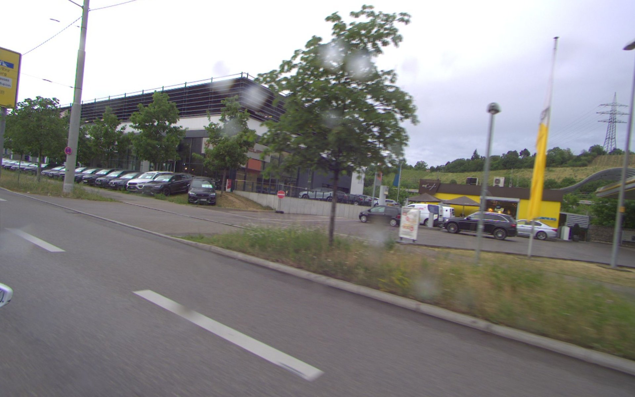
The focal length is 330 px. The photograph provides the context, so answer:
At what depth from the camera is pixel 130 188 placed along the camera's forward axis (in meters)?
25.2

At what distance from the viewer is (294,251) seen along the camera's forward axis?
8244mm

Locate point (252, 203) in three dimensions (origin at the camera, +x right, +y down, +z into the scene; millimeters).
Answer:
(-5198, -280, 25639)

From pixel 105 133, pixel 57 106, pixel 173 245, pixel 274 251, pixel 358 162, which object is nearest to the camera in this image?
pixel 358 162

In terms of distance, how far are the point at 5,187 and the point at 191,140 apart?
22.3 m

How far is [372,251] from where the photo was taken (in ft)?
26.1

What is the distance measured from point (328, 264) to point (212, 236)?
505 centimetres

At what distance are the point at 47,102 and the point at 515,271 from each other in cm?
2638

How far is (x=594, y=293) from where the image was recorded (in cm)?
599

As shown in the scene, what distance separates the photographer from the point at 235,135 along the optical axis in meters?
24.6

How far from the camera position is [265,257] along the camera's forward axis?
7.94 metres

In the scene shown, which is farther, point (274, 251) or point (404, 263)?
point (274, 251)

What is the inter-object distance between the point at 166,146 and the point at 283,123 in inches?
1040

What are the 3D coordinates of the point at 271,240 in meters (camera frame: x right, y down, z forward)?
(-1.34, 0.89, 9.21)

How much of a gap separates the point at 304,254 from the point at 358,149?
2774 mm

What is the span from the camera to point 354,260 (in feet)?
23.9

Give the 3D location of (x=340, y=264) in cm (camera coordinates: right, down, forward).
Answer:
(48, 123, 738)

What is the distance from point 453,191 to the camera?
32.9 metres

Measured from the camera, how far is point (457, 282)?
667 centimetres

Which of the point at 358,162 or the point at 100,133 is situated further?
the point at 100,133

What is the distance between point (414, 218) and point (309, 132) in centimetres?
625

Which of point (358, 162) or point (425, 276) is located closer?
point (425, 276)

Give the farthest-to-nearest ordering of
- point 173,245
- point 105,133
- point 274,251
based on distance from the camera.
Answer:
1. point 105,133
2. point 173,245
3. point 274,251
